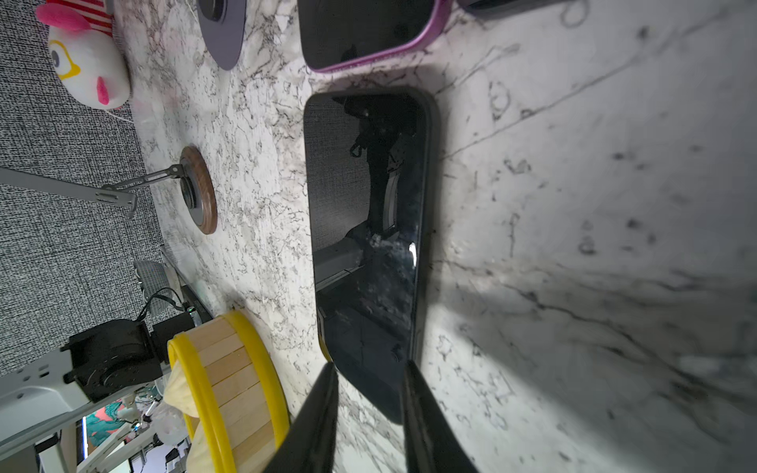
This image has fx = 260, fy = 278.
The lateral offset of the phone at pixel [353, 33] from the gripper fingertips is 0.3 centimetres to the left.
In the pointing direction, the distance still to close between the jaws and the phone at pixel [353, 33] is 5.7 centimetres.
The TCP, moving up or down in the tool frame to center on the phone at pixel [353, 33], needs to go 10.3 centimetres up.
